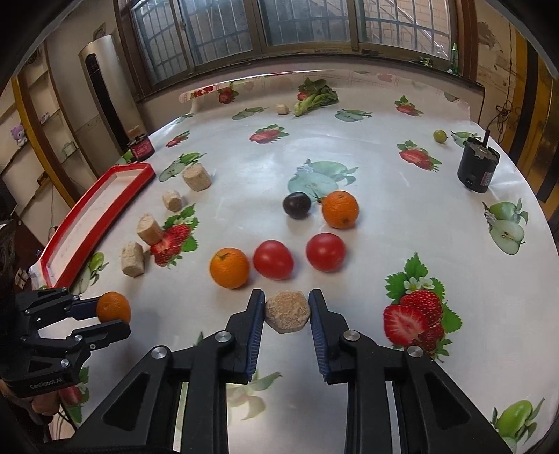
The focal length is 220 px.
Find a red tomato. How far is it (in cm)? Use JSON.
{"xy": [272, 259], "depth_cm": 16.8}
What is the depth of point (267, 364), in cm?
13.9
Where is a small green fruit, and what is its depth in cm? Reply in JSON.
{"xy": [439, 136], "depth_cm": 29.3}
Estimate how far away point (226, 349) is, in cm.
7.5
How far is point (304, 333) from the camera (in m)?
0.15
